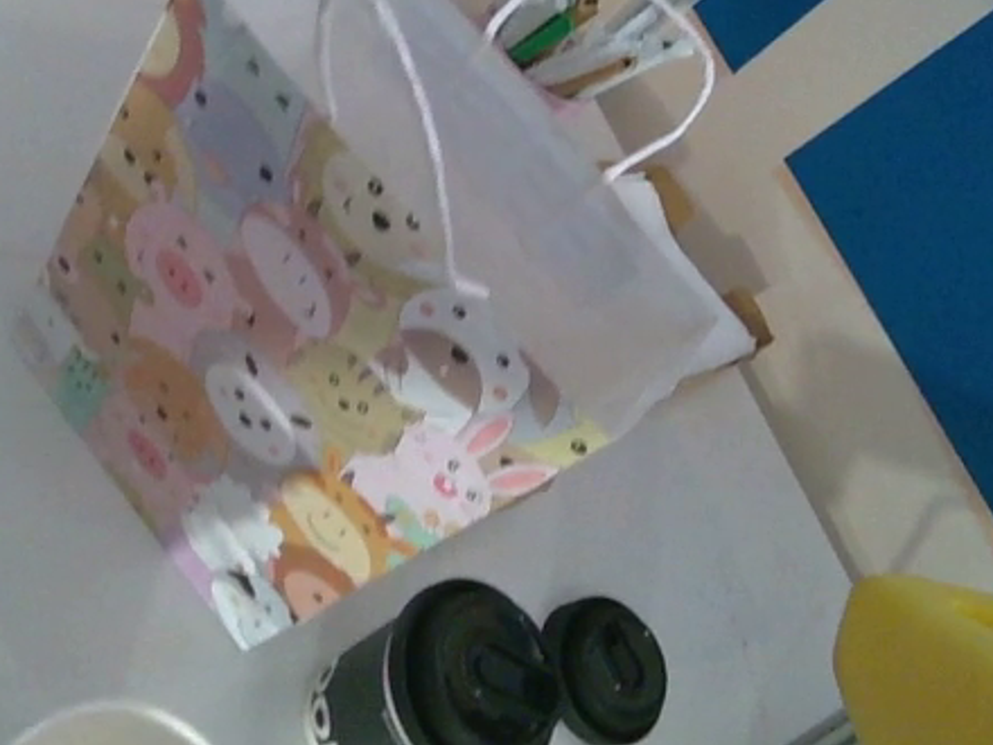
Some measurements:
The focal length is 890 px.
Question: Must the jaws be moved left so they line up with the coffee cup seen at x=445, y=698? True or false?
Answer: false

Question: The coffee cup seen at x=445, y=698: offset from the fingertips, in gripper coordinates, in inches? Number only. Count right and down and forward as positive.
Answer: [1.0, 9.3, 7.4]

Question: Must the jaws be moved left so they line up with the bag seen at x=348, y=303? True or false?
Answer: true

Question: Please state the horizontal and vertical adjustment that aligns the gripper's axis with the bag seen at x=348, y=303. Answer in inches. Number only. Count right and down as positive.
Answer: [-0.5, 2.5]

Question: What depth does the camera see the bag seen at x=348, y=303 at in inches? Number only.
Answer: 12.1

